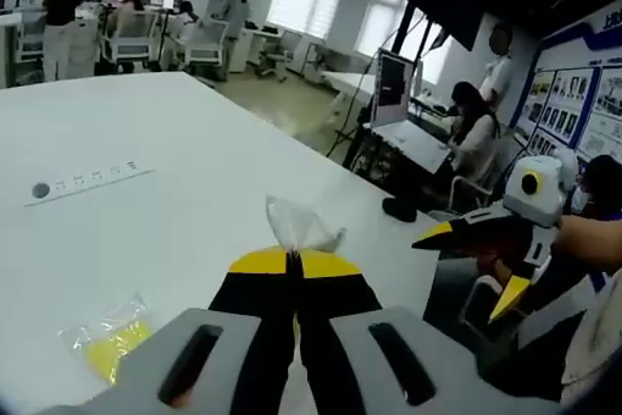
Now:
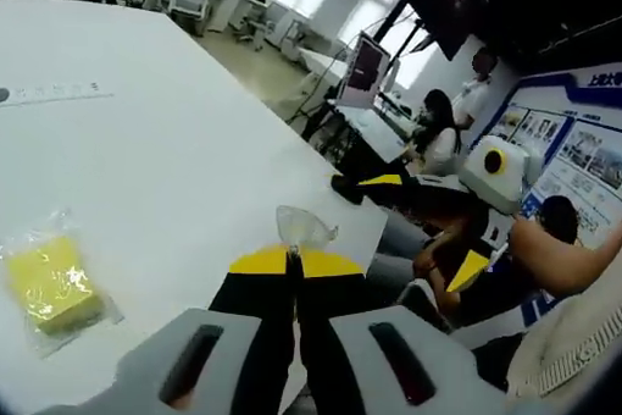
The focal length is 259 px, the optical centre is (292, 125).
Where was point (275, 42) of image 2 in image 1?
[296, 69]
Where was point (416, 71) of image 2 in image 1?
[440, 64]
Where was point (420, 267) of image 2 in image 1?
[484, 264]
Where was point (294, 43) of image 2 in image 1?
[315, 66]
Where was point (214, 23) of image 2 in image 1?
[233, 65]
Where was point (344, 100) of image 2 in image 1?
[378, 120]
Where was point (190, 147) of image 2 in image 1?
[239, 206]
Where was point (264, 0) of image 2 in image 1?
[276, 31]
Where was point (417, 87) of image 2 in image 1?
[444, 79]
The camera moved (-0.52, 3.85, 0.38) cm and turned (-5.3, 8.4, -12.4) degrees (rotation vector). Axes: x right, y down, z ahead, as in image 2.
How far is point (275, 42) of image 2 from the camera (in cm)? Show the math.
Match in image 1: (296, 69)
Lens distortion: small
Without the rotation = (296, 69) rotated by (5.3, -8.4, 12.4) degrees = (273, 41)
Parallax in x = 273 − 275 = -2 px, too small to triangulate
Depth ≈ 498.3 cm
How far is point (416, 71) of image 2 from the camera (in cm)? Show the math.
Match in image 1: (440, 64)
Lens distortion: too large to triangulate
Depth ≈ 416.9 cm
